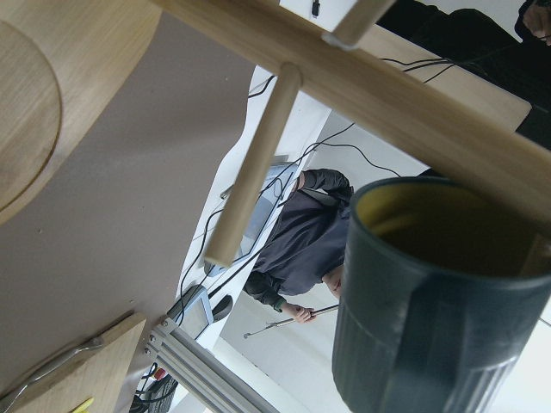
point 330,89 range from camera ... 15 centimeters
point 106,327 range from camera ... 45 centimeters
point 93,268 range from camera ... 36 centimeters
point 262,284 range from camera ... 180 centimeters
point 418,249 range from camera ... 17 centimeters
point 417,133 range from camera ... 14 centimeters
